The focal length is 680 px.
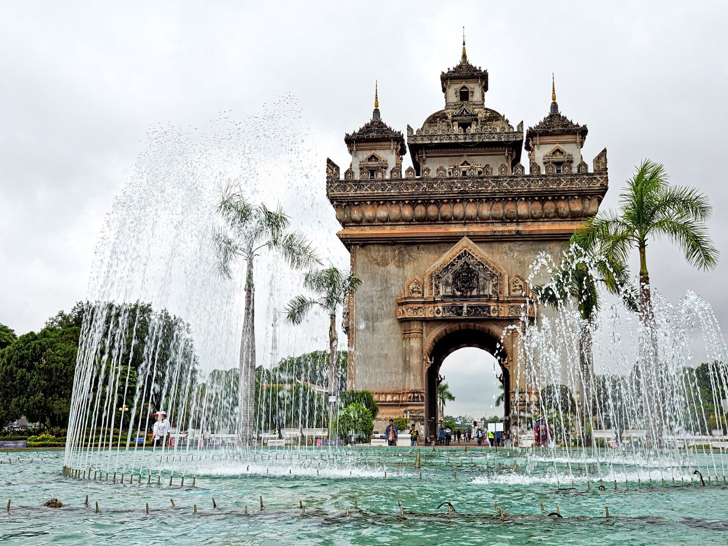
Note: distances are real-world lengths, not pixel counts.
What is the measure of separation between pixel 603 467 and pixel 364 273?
1879 cm

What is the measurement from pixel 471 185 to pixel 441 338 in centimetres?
743

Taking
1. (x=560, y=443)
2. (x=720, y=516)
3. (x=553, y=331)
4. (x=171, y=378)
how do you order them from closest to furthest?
(x=720, y=516) → (x=560, y=443) → (x=553, y=331) → (x=171, y=378)

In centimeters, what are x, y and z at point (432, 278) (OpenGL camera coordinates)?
(323, -28, -3215)

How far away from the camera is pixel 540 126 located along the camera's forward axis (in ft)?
114

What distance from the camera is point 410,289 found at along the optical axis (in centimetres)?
3226

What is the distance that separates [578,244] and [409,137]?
680 inches

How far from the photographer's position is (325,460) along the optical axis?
18.4 meters

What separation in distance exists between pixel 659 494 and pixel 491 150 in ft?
90.5

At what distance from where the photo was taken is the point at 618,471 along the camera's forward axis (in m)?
14.7

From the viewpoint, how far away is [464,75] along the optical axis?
38966 mm

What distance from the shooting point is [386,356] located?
3218 cm

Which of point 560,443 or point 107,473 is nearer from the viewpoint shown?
point 107,473

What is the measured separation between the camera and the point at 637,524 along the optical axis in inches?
297

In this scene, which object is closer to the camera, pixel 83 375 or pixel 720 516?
pixel 720 516

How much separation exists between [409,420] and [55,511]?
23.1 meters

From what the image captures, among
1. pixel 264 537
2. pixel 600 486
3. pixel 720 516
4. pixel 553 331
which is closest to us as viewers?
pixel 264 537

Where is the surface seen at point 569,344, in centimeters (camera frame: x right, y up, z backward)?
(945, -330, -3131)

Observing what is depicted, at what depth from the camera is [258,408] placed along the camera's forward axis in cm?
3575

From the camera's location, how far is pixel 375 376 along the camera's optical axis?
32.0 m

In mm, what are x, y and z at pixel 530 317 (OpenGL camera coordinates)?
(7655, -2035, -31381)

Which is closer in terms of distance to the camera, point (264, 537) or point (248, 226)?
point (264, 537)

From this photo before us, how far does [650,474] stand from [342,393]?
18.7m
